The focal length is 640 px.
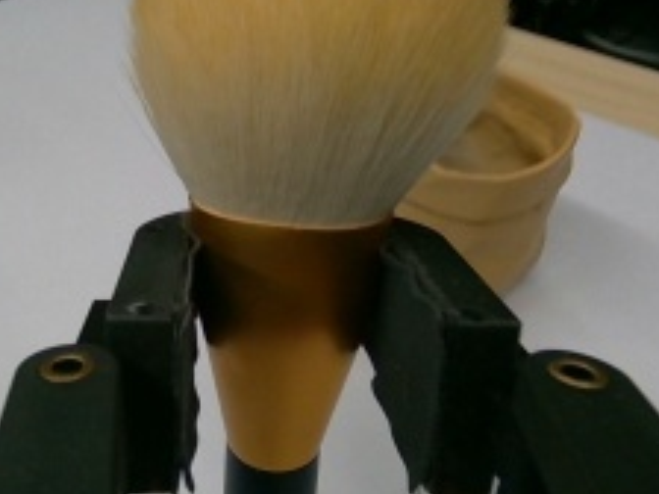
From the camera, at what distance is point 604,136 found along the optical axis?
34.9 cm

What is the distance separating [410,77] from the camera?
2.70 inches

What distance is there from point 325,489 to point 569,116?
0.152 m

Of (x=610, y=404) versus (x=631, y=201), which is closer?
(x=610, y=404)

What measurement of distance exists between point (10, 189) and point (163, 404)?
308 millimetres

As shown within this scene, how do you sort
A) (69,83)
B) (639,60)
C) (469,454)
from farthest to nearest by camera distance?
1. (639,60)
2. (69,83)
3. (469,454)

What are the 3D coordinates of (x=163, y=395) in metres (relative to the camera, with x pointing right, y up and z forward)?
(-0.018, -0.016, 0.069)

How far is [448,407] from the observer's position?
0.073m

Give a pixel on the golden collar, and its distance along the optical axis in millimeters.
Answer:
[283,307], 86 millimeters

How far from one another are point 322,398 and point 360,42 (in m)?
0.053

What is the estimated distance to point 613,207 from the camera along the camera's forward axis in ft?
1.023

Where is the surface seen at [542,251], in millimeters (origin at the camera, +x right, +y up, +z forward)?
(89, -1, 293)

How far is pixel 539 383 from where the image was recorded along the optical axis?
6.9 centimetres

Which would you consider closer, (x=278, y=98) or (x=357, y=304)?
(x=278, y=98)

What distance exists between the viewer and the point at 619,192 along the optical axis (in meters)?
0.319

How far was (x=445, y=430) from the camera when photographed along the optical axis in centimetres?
7.4

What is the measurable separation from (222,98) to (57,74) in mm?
402

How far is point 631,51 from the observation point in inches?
61.60
